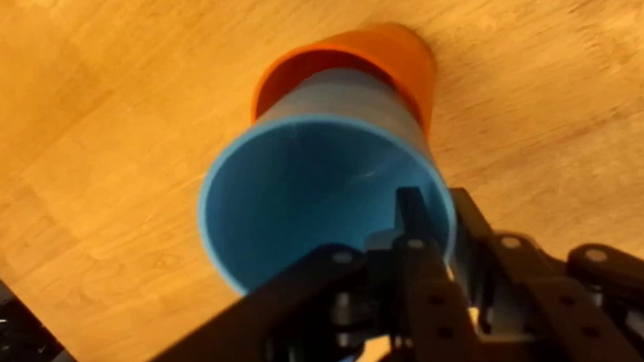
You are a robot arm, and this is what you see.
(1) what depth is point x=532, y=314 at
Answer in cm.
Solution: 9.7 centimeters.
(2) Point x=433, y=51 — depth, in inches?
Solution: 10.3 inches.
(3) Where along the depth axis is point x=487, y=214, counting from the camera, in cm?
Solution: 29.8 centimeters.
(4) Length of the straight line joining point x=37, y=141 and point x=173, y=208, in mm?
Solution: 128 millimeters.
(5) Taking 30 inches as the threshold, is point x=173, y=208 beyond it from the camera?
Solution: No.
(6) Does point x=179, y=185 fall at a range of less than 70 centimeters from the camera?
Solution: Yes.
